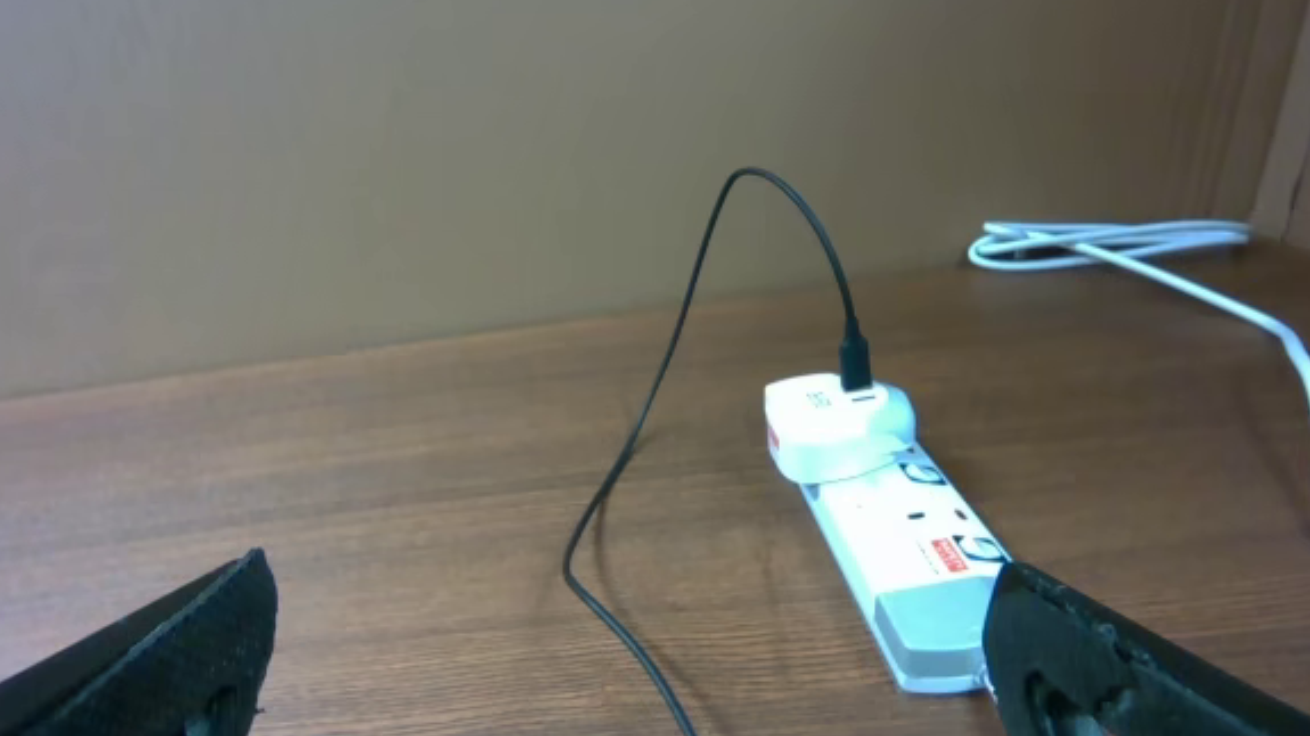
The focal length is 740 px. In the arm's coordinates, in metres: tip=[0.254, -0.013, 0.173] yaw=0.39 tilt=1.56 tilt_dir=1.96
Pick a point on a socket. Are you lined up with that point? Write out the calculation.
Socket: pixel (907, 550)
Spot straight below the gripper: below the picture
Error right in the picture ≈ 0.096 m
Error up in the picture ≈ 0.168 m
Picture right, in the arm's axes = (cos(yaw), sin(yaw)) = (cos(0.39), sin(0.39)) = (0.925, 0.380)
Picture up, in the arm's axes = (-sin(yaw), cos(yaw)) = (-0.380, 0.925)
Move = error right × picture right + error up × picture up = 0.096 × (0.925, 0.380) + 0.168 × (-0.380, 0.925) = (0.025, 0.192) m
Target = tip + move = (0.254, -0.013) + (0.025, 0.192) = (0.279, 0.179) m
Length of the move = √(0.025² + 0.192²) = 0.194 m
Lined up (within 0.02 m)? 0.194 ≥ 0.02, so no
